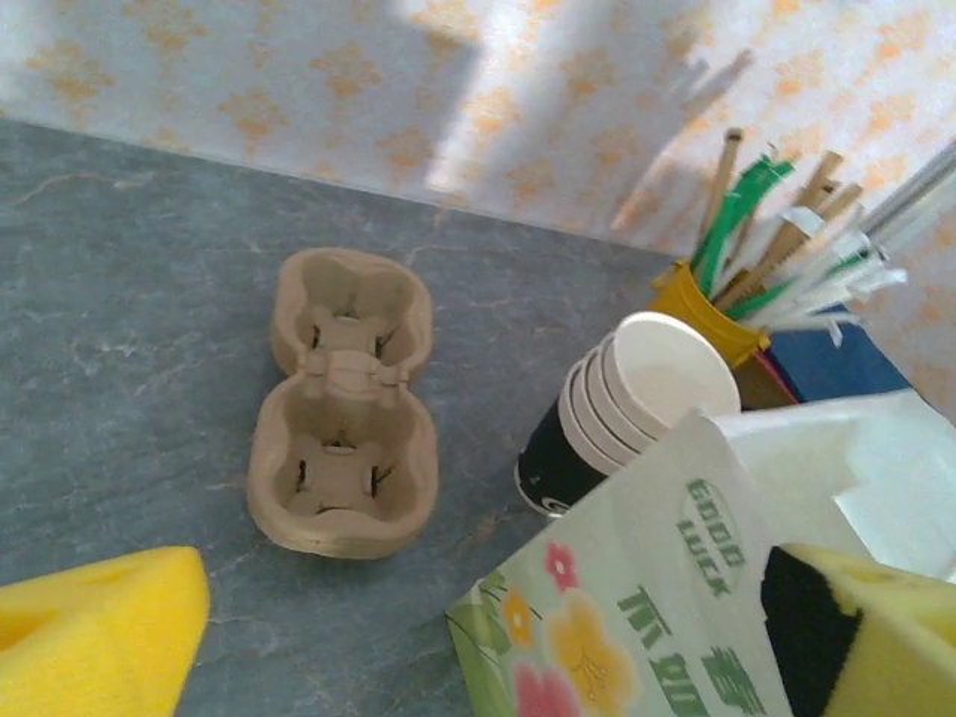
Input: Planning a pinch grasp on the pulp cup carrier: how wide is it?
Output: approx. 9.7 centimetres
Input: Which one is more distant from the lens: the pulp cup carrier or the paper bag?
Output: the pulp cup carrier
